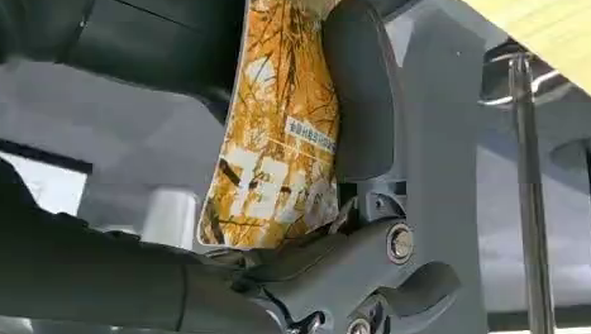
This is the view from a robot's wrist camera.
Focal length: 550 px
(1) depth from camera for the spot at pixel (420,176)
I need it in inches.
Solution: About 47.5 in
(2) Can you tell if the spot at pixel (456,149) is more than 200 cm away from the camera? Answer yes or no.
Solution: No
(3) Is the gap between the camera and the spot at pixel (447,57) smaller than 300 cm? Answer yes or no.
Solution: Yes
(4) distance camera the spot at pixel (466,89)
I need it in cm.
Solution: About 139.3 cm
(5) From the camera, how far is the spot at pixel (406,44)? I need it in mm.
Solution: About 1464 mm
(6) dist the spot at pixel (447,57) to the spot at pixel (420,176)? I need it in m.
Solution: About 0.375 m
